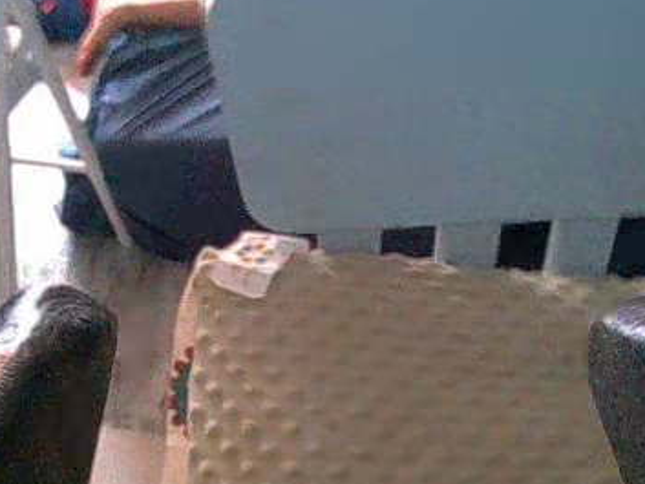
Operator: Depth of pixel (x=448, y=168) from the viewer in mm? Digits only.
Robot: 515
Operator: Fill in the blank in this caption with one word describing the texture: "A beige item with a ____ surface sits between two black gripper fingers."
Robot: Bumpy
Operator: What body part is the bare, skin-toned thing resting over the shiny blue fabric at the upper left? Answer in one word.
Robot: Arm
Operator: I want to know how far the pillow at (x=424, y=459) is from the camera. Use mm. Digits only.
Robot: 453
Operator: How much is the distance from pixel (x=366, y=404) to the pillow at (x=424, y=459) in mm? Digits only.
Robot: 50
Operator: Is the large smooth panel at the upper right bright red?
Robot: No, it is a greyish blue.
